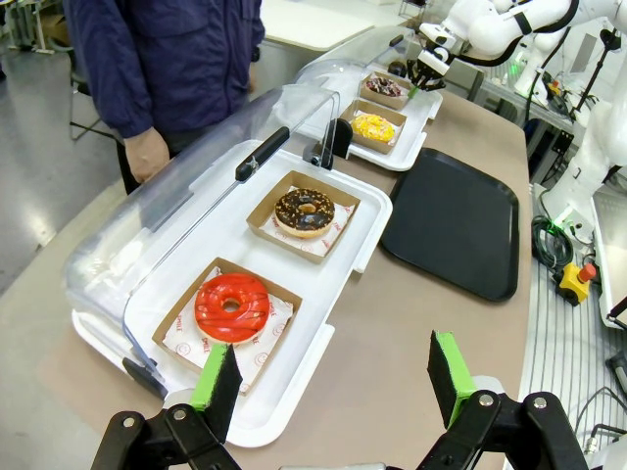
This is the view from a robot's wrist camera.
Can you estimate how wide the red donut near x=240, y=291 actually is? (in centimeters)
Close to 9.2 centimeters.
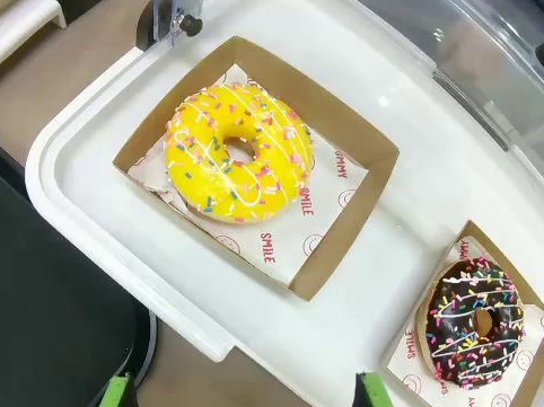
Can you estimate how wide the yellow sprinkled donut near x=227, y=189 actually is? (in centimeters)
Close to 8.9 centimeters.
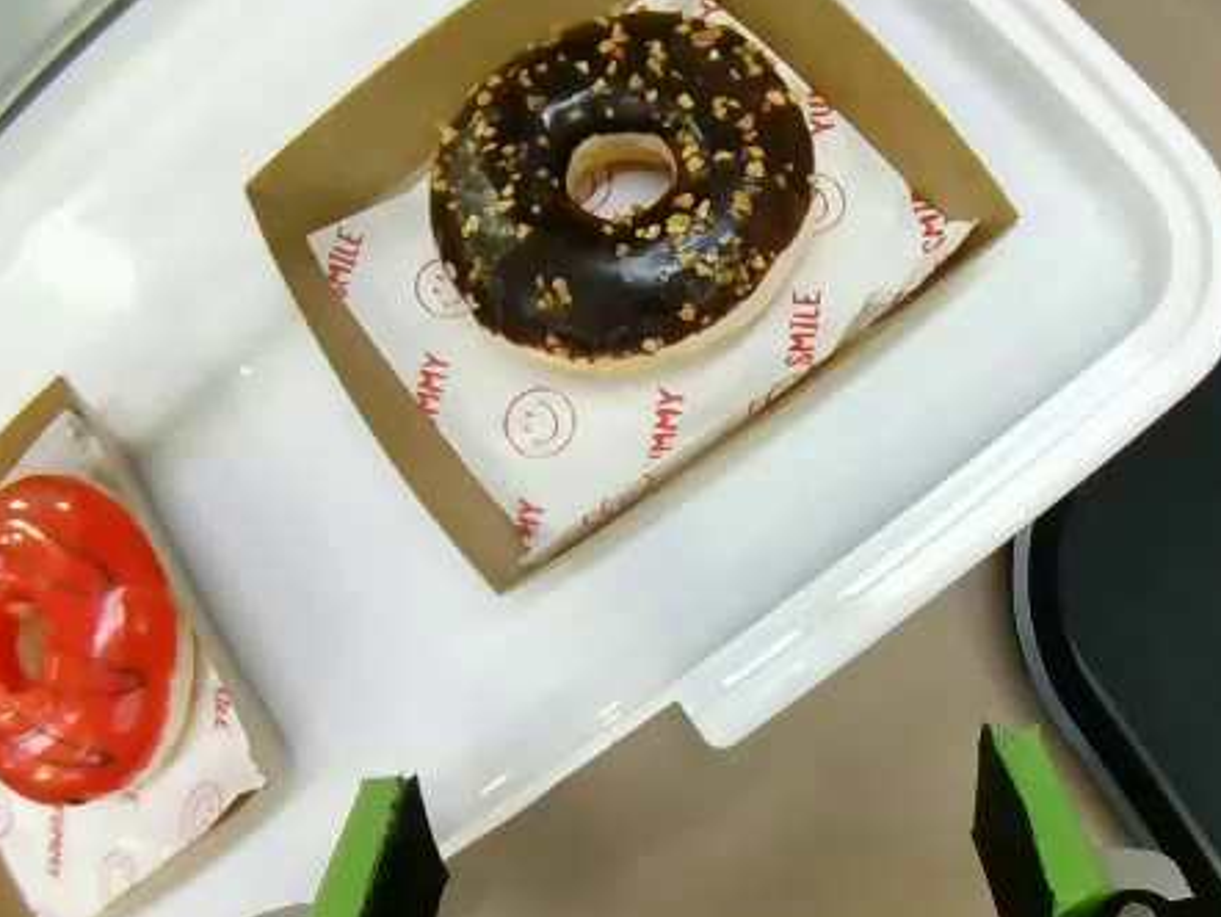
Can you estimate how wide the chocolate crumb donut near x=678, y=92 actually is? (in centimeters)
Close to 8.7 centimeters.
